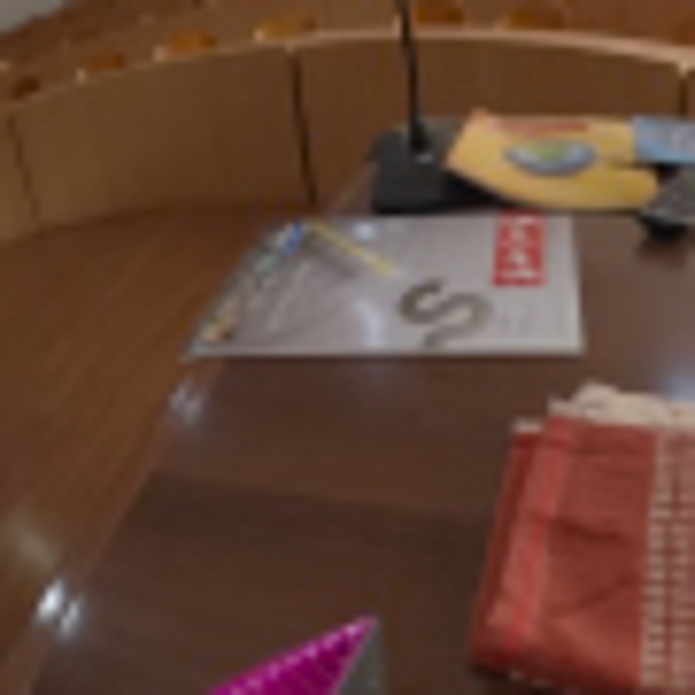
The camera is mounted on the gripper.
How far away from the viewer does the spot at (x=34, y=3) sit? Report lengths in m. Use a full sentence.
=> By my estimate, the spot at (x=34, y=3) is 6.80 metres from the camera.
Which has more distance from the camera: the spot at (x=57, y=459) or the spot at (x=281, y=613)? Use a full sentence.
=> Between the spot at (x=281, y=613) and the spot at (x=57, y=459), the more distant from the lens is the spot at (x=57, y=459).
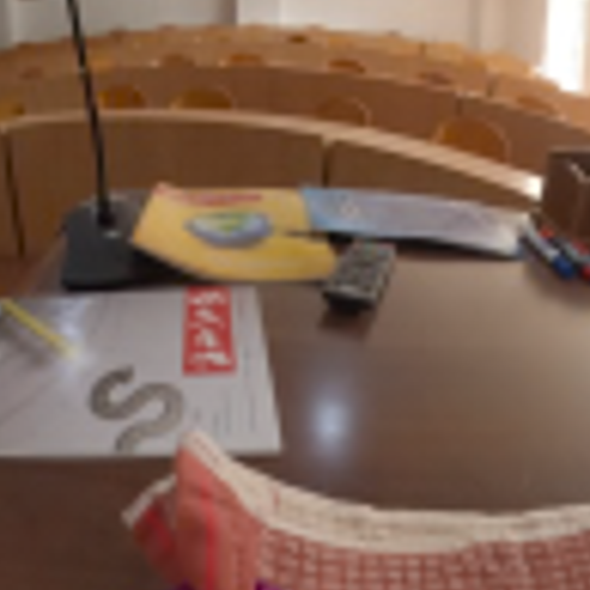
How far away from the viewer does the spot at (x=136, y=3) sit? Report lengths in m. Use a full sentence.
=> By my estimate, the spot at (x=136, y=3) is 5.93 metres from the camera.
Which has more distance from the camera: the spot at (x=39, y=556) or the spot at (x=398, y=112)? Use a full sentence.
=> Between the spot at (x=398, y=112) and the spot at (x=39, y=556), the more distant from the lens is the spot at (x=398, y=112).
